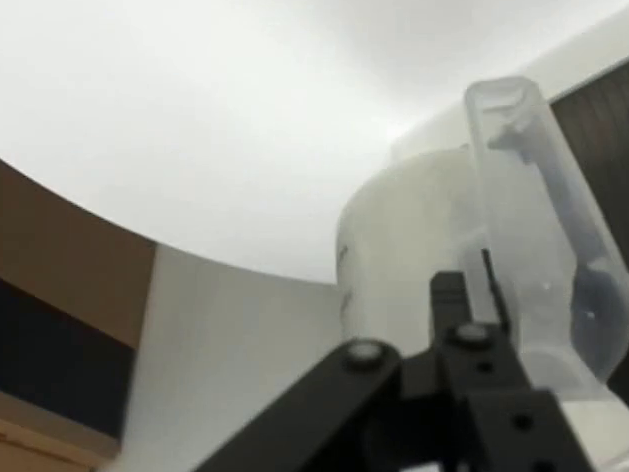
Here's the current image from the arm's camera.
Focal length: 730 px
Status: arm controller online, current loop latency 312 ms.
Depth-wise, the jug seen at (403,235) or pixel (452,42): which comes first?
The jug seen at (403,235)
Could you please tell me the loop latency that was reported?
312 ms
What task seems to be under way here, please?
Grasping a container by its handle
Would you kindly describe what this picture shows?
A black gripper reaches toward a translucent, whitish container with a handle, next to large white surfaces, with brown and black areas at the left.
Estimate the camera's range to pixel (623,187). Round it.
About 43 centimeters
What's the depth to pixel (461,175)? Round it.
About 20 centimeters
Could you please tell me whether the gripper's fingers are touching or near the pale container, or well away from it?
The gripper's fingers appear to be right at the pale container's handle.
